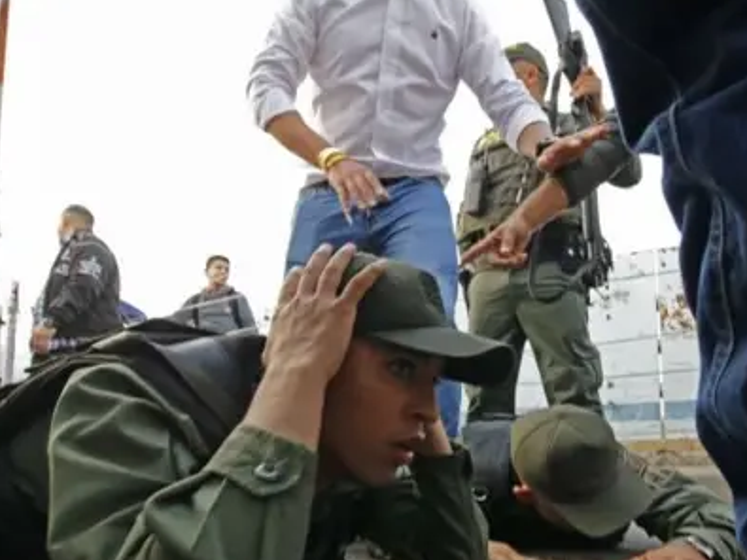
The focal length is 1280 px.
Camera distance of the second soldier lying on pavement at (x=592, y=504), in m? 2.4 meters.
Judge whether the point at (x=485, y=303) lies more than 1.9 meters away from the camera. Reply YES or NO. YES.
Work out how far the rifle at (x=583, y=118) is from the camera's viewpoint. I need it in m. 3.3 meters.
